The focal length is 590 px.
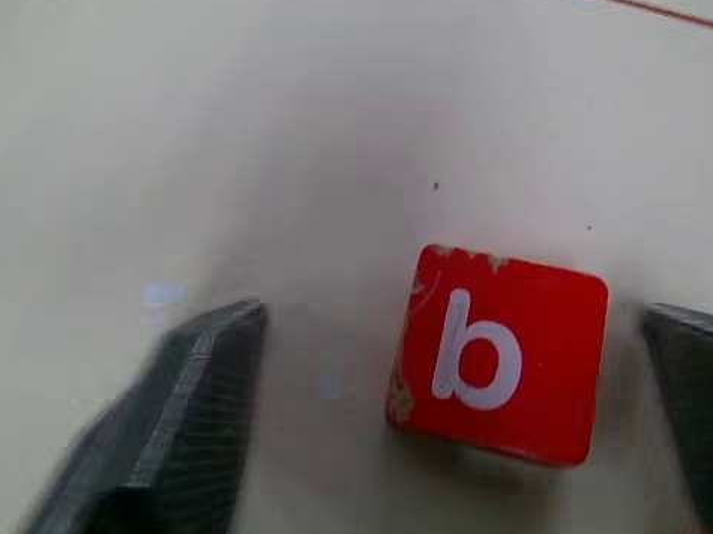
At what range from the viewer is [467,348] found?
0.293 feet

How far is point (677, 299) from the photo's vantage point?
0.336 ft

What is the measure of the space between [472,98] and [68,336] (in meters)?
0.087

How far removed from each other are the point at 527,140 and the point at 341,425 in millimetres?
63

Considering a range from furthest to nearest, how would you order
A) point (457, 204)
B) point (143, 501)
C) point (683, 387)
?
point (457, 204), point (683, 387), point (143, 501)

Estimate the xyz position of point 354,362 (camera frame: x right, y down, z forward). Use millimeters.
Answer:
(0, 16, 100)

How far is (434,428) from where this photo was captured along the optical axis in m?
0.085

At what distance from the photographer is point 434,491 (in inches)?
3.64

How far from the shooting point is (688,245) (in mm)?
105

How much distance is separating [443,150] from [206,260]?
0.160 feet

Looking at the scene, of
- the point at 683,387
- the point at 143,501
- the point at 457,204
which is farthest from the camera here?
the point at 457,204

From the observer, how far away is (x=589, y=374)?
0.287 feet

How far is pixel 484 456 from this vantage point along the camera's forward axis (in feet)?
0.310

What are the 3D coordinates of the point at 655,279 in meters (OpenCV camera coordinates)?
(0.052, 0.002, 0.104)

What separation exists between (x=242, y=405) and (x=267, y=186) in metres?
0.045

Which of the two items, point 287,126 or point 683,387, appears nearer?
point 683,387

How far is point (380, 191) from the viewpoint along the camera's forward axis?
111 mm

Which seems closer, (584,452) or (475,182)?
(584,452)

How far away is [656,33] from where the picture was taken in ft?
0.404

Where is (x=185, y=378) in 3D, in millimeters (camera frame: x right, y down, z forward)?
(-20, 13, 69)

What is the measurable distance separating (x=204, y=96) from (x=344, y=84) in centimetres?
2.9

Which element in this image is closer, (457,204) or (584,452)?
(584,452)
